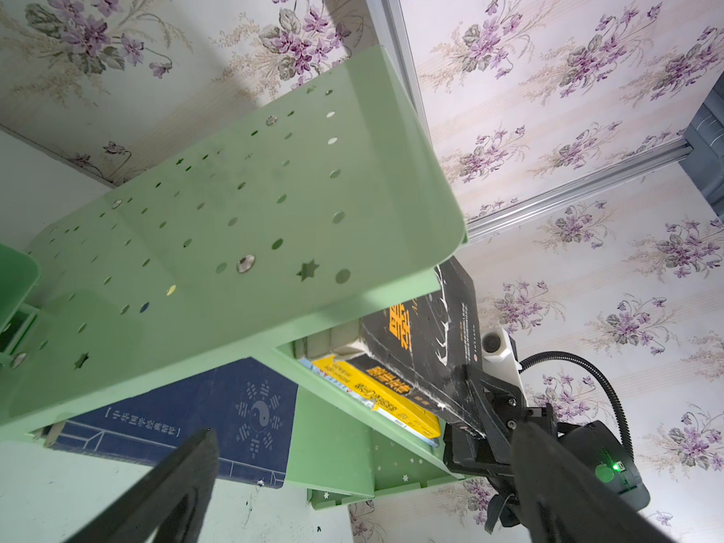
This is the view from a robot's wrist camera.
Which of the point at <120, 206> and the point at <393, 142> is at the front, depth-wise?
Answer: point at <393, 142>
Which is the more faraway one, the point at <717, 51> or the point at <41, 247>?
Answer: point at <717, 51>
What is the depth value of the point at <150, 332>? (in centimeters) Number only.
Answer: 13.7
